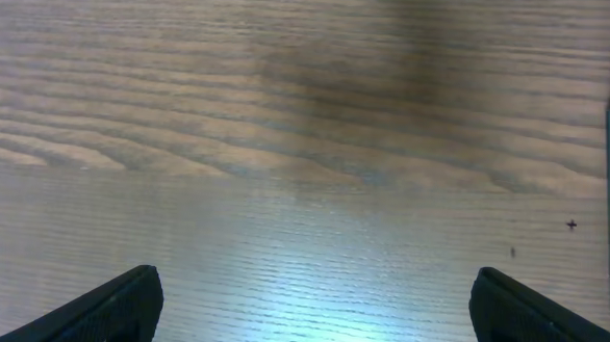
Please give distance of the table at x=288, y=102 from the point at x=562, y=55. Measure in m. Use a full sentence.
The segment joining the table at x=288, y=102 and the point at x=562, y=55 has a length of 0.174 m.
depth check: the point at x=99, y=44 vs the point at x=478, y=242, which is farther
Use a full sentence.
Checking the point at x=99, y=44 against the point at x=478, y=242, the farther from the camera turns out to be the point at x=99, y=44.
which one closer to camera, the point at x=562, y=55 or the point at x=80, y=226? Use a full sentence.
Comparing the point at x=562, y=55 and the point at x=80, y=226, the smaller distance from the camera belongs to the point at x=562, y=55.
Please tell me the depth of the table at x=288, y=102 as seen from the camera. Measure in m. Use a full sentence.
In this image, the depth of the table at x=288, y=102 is roughly 0.223 m.
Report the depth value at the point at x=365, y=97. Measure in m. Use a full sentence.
Relative to the camera, the point at x=365, y=97 sits at a depth of 0.217 m.
